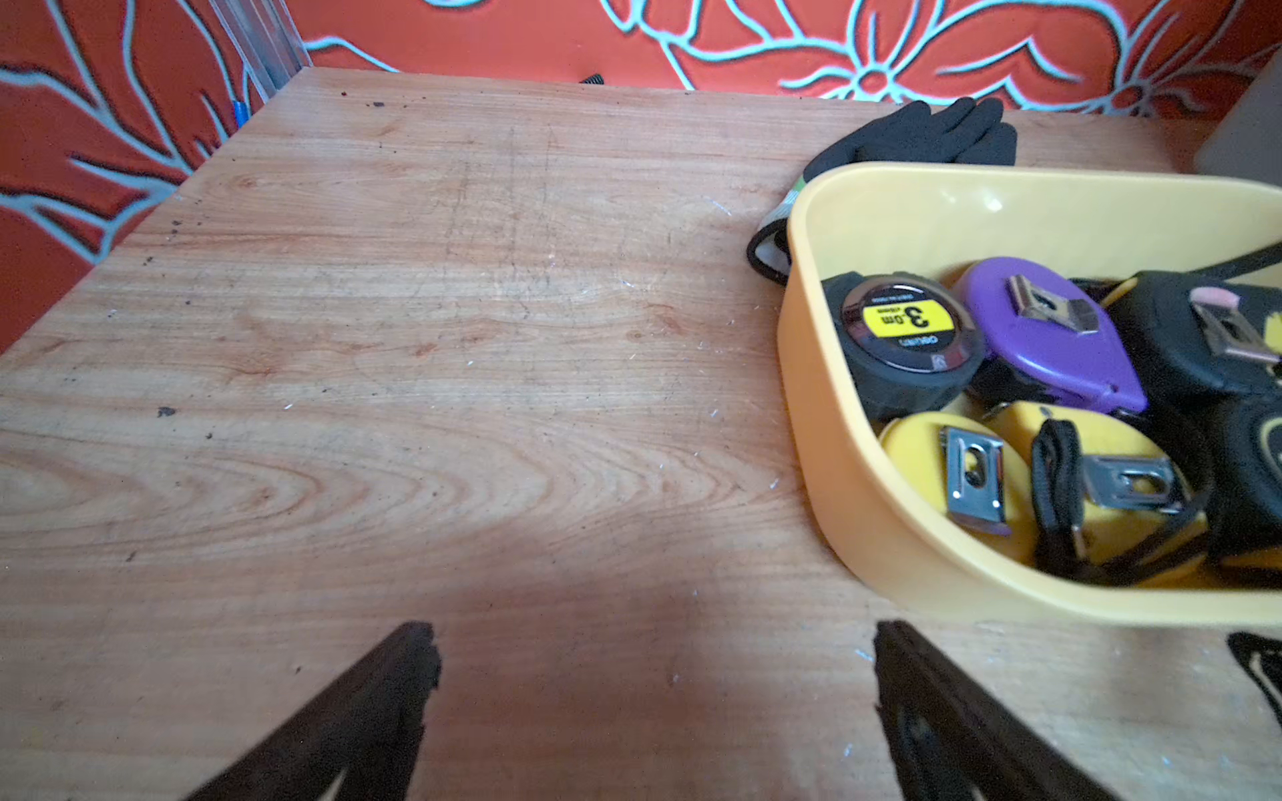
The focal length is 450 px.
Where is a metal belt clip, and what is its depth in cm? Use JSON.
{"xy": [1039, 304], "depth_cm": 18.8}
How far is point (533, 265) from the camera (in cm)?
24.7
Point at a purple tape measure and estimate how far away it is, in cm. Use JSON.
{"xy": [1057, 354], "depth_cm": 17.7}
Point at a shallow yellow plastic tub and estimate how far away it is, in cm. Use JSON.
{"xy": [879, 218], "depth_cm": 20.1}
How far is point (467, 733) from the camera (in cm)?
13.0
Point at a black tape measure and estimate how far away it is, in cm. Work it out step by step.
Location: (910, 338)
Edge pixels: (890, 274), (934, 410)
Size in pixels = √((934 − 890)² + (410 − 274)²) = 143 px
Real size ≈ 5.6 cm
Depth = focal length × real size ÷ size in pixels = 450 × 5.6 ÷ 143 = 17.6 cm
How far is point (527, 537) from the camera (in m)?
0.163
